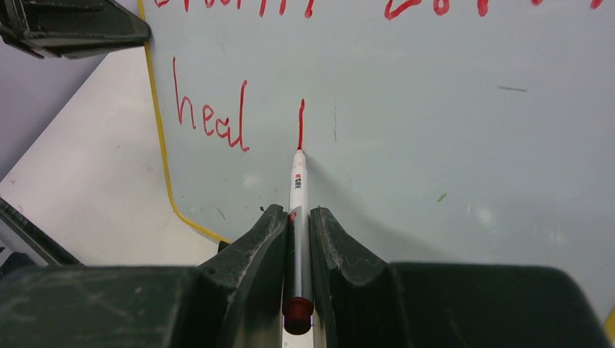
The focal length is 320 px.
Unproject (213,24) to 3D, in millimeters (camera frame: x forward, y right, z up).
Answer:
(222, -65, 106)

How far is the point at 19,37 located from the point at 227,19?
15.1 cm

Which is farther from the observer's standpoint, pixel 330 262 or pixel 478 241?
pixel 478 241

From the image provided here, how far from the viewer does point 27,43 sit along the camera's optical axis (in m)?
0.23

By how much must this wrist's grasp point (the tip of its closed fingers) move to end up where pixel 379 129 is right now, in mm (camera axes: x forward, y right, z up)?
(30, 45, 43)

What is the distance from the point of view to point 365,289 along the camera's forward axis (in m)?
0.04

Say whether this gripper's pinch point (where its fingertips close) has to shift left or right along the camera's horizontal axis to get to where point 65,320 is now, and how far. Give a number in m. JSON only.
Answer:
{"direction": "left", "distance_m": 0.019}

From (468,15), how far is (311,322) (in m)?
0.14

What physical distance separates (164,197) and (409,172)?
31.4cm

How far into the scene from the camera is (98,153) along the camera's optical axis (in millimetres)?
466

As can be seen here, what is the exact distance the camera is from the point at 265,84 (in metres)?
0.21

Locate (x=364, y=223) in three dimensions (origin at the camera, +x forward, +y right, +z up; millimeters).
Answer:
(207, 39, -33)

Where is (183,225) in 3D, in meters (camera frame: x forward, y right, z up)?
(0.360, -0.139, -0.060)

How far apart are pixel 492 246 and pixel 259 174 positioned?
0.16m

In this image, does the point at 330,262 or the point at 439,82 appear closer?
the point at 330,262

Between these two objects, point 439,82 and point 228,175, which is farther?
point 228,175

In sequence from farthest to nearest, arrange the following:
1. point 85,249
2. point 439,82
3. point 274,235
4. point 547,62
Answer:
1. point 85,249
2. point 439,82
3. point 547,62
4. point 274,235

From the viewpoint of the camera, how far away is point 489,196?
0.517ft

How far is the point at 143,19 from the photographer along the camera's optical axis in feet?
0.86

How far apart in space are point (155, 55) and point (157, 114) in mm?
54

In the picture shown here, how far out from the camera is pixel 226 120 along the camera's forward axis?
0.25 metres

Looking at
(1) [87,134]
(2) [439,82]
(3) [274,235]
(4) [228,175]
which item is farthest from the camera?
(1) [87,134]

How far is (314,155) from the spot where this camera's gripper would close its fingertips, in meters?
0.07

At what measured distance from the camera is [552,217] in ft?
0.48

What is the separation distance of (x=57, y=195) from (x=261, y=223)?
1.595 ft

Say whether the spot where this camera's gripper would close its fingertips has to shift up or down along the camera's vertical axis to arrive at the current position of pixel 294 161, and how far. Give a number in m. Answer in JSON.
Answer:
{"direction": "up", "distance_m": 0.026}

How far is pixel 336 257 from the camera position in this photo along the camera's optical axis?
8.2 centimetres
